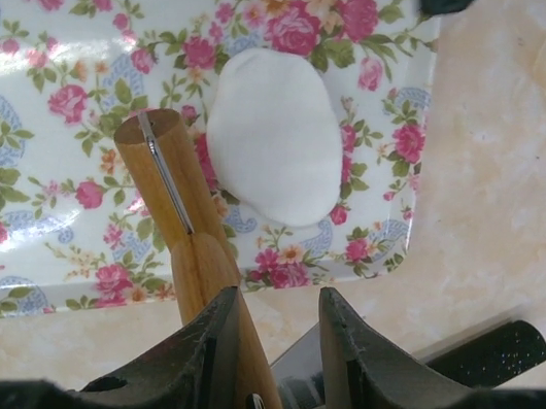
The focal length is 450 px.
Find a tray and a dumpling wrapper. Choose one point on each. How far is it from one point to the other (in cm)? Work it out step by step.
Tray: pixel (8, 69), depth ~ 21.7 cm
Dumpling wrapper: pixel (275, 151), depth ~ 25.7 cm
Gap in the image plane ~ 13.4 cm
Depth gap = 25.7 - 21.7 = 4.0 cm
Total distance = sqrt(gap in the image plane**2 + depth gap**2) = sqrt(13.4**2 + 4.0**2) = 14.0 cm
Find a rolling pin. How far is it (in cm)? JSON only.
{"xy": [178, 201], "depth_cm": 18.6}
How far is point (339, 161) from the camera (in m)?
0.27
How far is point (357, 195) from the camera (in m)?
0.30
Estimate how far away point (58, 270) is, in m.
0.26
